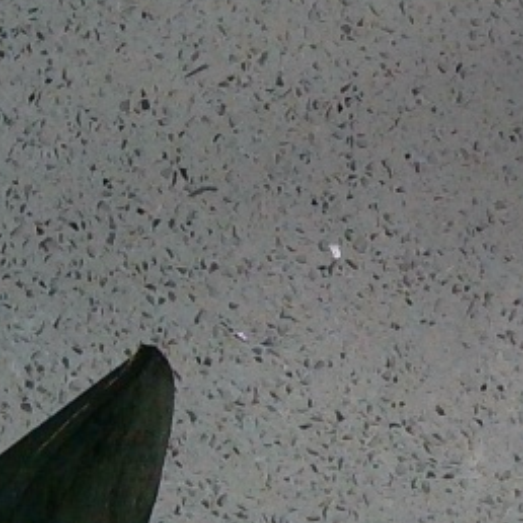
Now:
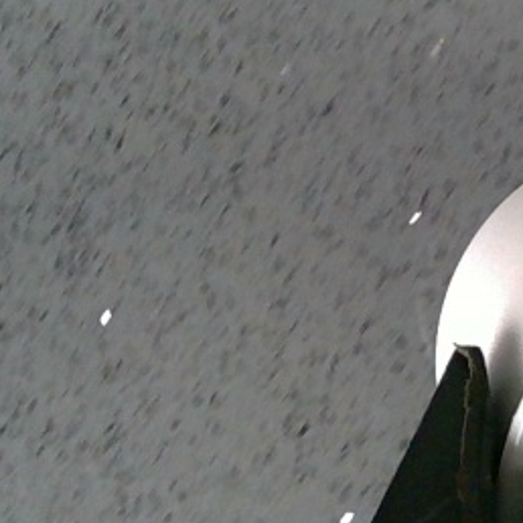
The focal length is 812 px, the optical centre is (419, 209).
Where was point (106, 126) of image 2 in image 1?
out of view
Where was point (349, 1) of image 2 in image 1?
out of view
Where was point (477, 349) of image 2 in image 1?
on the gripper
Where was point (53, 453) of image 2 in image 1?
[286, 103]
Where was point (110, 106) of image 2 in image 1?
out of view
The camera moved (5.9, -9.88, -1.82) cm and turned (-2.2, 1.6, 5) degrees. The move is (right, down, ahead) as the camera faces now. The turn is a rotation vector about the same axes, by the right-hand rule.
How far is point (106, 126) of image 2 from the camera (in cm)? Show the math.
Same point in image 1: out of view, so can't triangulate
Depth ≈ 22.9 cm
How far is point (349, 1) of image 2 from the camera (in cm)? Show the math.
Same point in image 1: out of view, so can't triangulate
Depth ≈ 23.4 cm
